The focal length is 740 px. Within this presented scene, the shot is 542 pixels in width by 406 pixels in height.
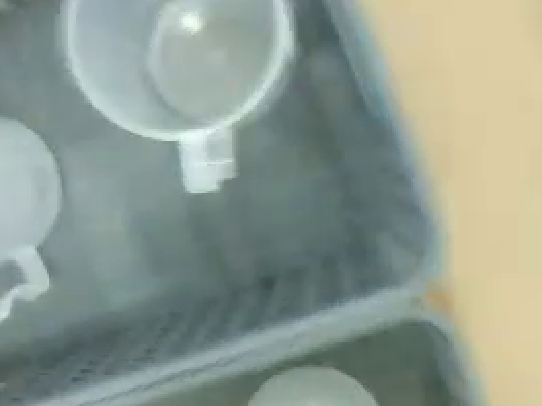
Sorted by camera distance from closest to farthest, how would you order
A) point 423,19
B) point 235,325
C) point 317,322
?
point 317,322
point 235,325
point 423,19

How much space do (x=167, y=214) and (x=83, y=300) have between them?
0.241 feet

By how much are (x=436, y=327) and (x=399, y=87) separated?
0.168 metres

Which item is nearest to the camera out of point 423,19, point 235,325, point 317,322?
point 317,322

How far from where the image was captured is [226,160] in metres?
0.408

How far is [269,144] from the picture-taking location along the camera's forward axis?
417 millimetres

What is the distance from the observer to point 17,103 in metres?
0.428

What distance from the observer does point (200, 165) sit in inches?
12.95

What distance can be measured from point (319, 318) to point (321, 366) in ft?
0.448

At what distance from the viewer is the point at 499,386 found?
422mm

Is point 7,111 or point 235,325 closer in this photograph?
point 235,325

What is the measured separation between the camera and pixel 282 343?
300 millimetres

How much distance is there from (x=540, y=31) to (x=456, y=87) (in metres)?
0.060

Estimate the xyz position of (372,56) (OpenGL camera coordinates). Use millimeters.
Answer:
(40, 58, -290)

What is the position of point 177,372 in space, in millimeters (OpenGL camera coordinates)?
(-39, -71, -305)

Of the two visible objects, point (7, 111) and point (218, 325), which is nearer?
point (218, 325)

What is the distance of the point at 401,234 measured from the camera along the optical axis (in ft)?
1.146

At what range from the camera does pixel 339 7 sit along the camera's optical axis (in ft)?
1.010

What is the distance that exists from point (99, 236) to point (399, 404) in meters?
0.202

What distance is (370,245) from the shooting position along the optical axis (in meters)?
0.396

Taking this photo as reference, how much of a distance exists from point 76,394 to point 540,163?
280mm

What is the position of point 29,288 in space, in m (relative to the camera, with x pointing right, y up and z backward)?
(-0.132, -0.046, -0.393)

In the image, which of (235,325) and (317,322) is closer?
(317,322)
